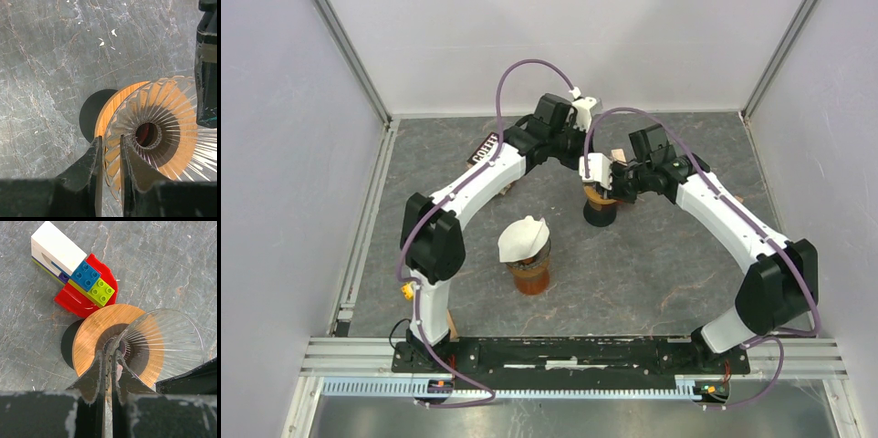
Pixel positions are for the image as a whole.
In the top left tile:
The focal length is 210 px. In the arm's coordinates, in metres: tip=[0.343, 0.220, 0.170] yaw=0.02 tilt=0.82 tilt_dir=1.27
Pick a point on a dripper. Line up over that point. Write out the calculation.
Dripper: pixel (172, 126)
Going straight down, the gripper lands at: (75, 115)
Offset right in the picture ~ 0.066 m
Offset up in the picture ~ 0.003 m
Picture right, in the arm's axes = (cos(yaw), sin(yaw)) = (cos(0.02), sin(0.02)) = (1.000, 0.020)
Picture up, in the arm's axes = (-sin(yaw), cos(yaw)) = (-0.020, 1.000)
Move = offset right * picture right + offset up * picture up = 0.066 * (1.000, 0.020) + 0.003 * (-0.020, 1.000) = (0.066, 0.004) m
Goal = tip + move = (0.343, 0.220) + (0.066, 0.004) = (0.409, 0.224) m
Length of the move = sqrt(0.066**2 + 0.004**2) = 0.066 m
Lined up to begin with (within 0.02 m)? 0.066 >= 0.02, so no
